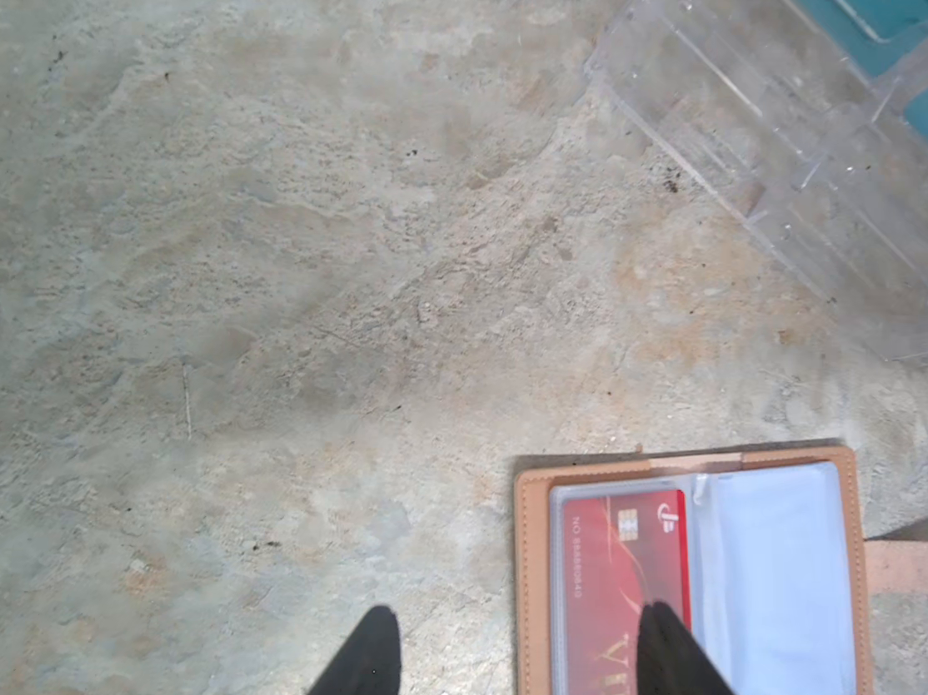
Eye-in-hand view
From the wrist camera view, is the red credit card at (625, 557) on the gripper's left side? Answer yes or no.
No.
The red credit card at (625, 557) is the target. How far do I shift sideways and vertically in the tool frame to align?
Move 1.8 in to the right and 3.8 in down.
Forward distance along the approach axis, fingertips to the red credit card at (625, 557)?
3.9 in more.
